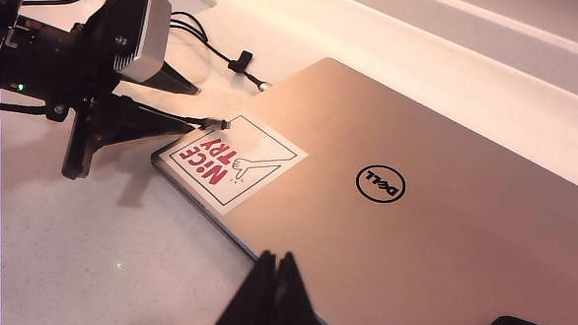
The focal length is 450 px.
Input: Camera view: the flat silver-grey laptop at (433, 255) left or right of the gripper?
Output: right
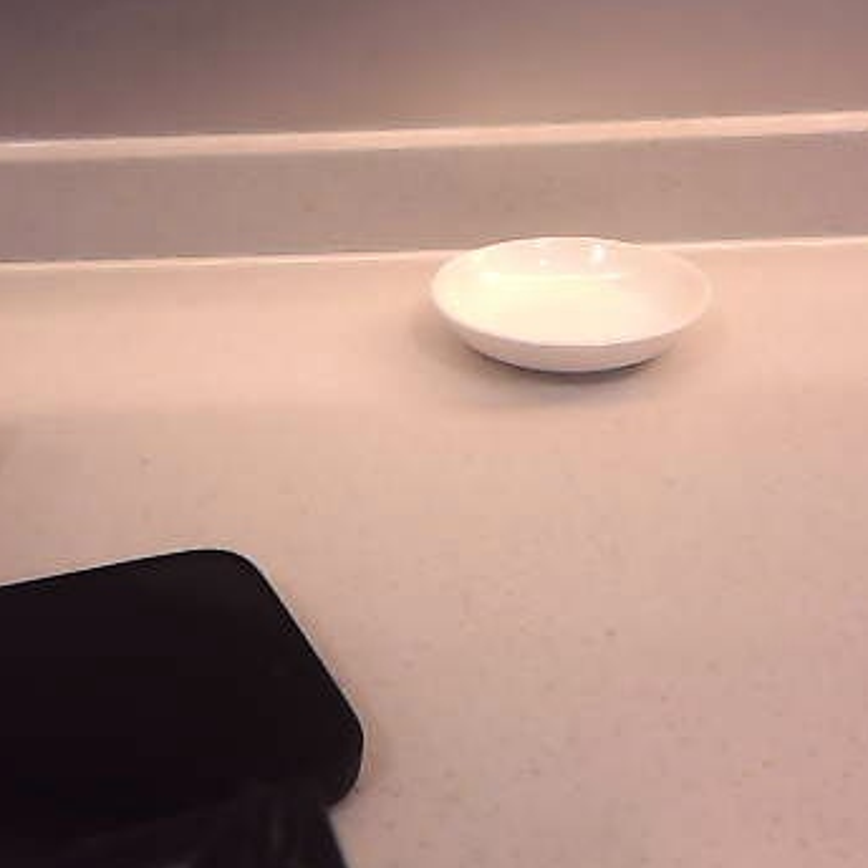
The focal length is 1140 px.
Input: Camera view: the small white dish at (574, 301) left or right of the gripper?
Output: right
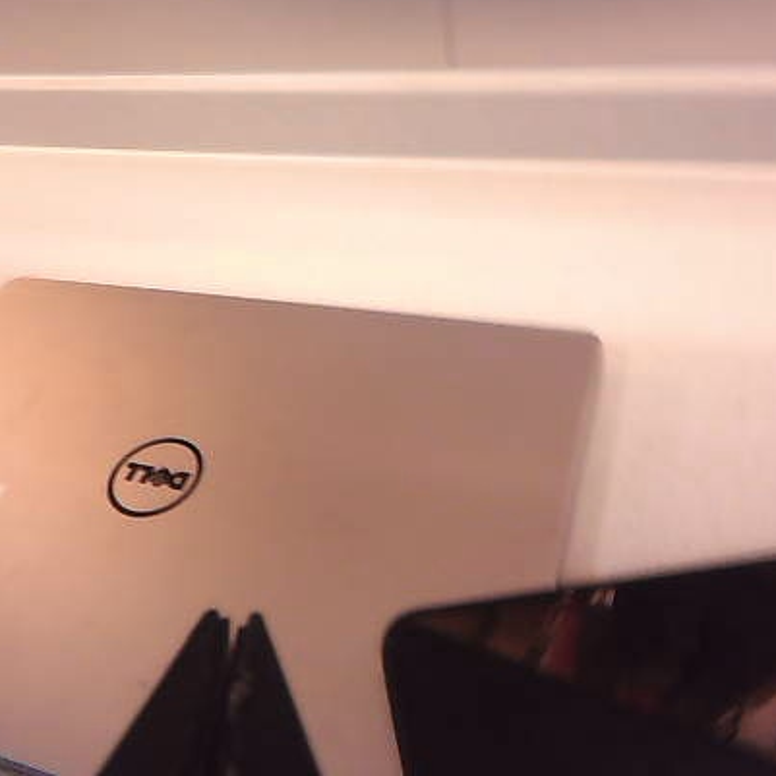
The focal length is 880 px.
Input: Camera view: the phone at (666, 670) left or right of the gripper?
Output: right
